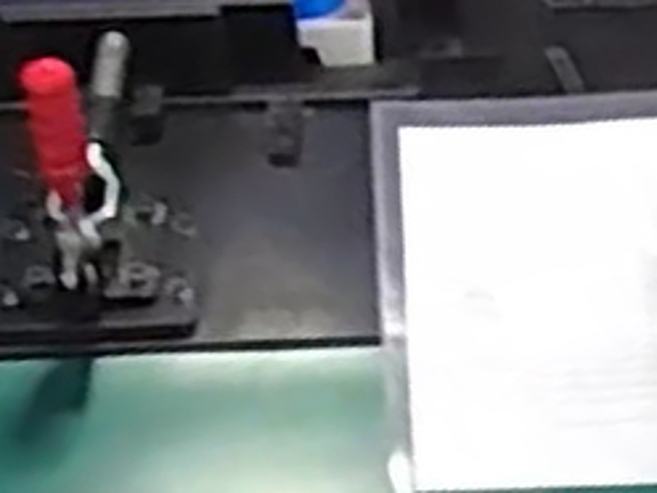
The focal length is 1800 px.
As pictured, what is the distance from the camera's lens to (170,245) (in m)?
0.780

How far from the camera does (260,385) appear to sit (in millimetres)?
750

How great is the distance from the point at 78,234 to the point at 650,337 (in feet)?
0.784

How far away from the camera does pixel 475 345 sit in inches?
29.65

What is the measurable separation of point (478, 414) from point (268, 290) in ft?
0.350

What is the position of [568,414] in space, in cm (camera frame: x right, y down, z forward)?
(9.8, 6.9, 73.0)

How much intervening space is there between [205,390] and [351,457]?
68 mm

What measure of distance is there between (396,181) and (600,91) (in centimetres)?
12.0

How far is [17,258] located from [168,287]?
0.070m

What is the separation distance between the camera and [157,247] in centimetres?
77.8

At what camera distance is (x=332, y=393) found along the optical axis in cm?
74.3

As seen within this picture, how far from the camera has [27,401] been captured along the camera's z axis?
2.448 ft

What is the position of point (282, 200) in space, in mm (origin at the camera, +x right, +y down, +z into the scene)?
(-20, -21, 813)

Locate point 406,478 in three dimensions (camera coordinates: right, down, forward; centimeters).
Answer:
(3.1, 9.2, 71.6)

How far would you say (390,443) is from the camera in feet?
2.385

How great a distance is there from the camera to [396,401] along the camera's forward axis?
736 millimetres

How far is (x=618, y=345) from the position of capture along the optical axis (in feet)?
2.449
